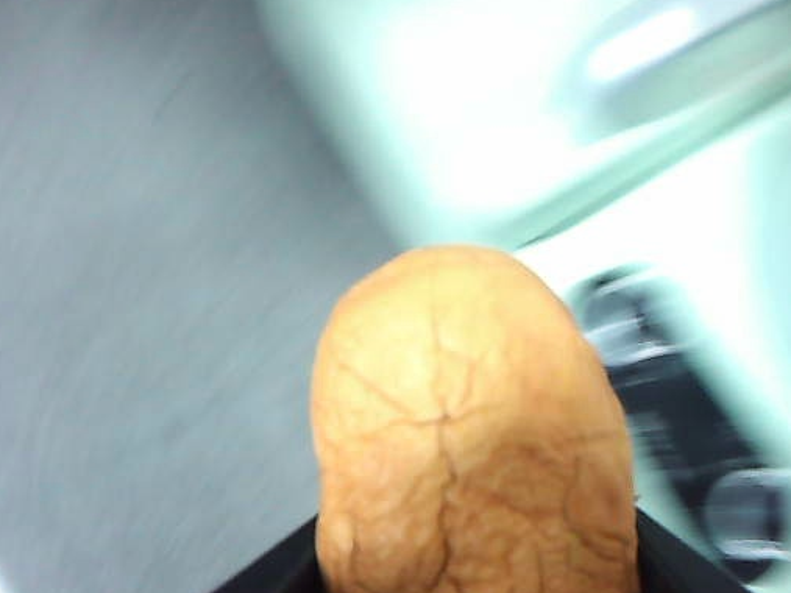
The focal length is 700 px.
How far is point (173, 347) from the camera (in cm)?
30.1
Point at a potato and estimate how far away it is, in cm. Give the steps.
Pixel: (479, 536)
Opposite edges: (321, 499), (630, 488)
Span in the image = √((630 - 321)² + (499 - 488)²) = 309 px
Actual span ≈ 4.5 cm
Depth = focal length × actual span / span in the image = 700 × 4.5 / 309 = 10.2 cm
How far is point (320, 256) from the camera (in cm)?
31.9
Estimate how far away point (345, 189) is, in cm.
32.7
